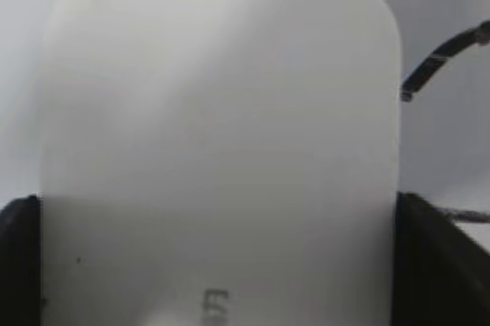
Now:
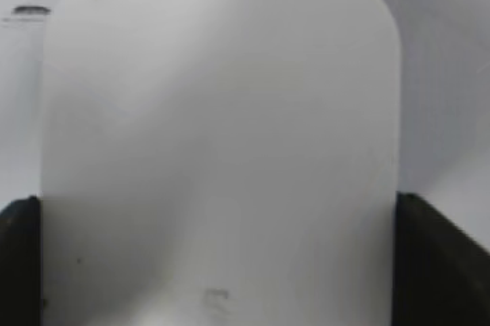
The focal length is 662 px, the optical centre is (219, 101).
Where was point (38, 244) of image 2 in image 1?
on the gripper
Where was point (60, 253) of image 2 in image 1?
moved
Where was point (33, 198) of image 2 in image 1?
on the gripper
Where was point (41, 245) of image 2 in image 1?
on the gripper
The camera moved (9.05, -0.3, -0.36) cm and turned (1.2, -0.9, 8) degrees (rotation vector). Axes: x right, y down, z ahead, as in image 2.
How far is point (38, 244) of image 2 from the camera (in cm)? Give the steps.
Match in image 1: it moves with the camera, so can't triangulate
Estimated depth ~ 10.8 cm
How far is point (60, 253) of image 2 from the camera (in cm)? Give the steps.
Match in image 1: it moved, so can't triangulate
Estimated depth ~ 11.5 cm
